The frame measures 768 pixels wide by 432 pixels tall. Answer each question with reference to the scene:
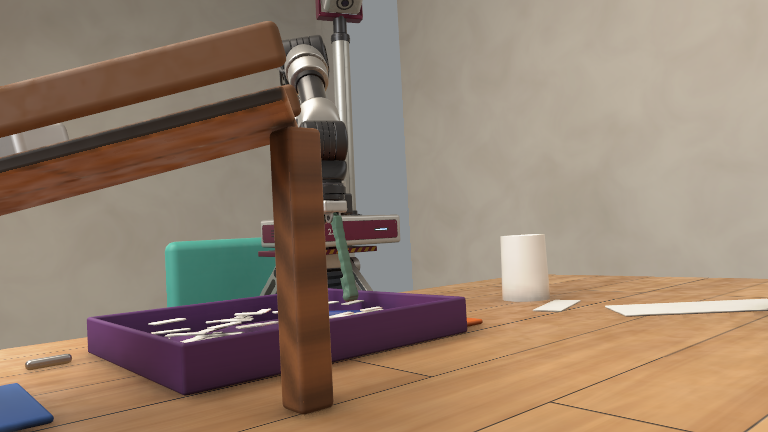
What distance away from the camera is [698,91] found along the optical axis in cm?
280.0

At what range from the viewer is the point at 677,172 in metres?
2.88

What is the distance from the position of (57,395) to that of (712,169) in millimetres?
2896

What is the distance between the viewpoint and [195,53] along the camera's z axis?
420 millimetres

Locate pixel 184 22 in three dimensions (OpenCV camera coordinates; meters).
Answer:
(-1.472, -1.428, 4.309)

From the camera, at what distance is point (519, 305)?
1104 mm

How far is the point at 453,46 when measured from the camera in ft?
13.09

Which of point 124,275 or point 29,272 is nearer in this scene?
point 29,272

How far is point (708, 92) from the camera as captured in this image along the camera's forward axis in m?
2.77

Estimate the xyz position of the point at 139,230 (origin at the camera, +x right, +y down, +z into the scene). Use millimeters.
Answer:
(-1681, 100, 4013)

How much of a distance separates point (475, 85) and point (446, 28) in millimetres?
503

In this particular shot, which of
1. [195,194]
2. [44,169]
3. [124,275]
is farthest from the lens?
[195,194]

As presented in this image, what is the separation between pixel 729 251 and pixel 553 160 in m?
1.05

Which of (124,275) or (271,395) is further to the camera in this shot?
(124,275)

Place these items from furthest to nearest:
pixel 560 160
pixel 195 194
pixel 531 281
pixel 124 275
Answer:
pixel 195 194 > pixel 124 275 > pixel 560 160 > pixel 531 281

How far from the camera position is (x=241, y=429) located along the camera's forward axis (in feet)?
1.52

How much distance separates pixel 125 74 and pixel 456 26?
3.80 metres

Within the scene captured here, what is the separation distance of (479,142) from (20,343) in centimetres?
310.2

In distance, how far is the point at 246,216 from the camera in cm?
454.2

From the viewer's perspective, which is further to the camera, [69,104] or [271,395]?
[271,395]

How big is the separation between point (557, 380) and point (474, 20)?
11.855 ft

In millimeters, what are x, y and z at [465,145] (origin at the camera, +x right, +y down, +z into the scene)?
(548, -474, 3926)

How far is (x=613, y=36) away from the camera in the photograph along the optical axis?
3118mm
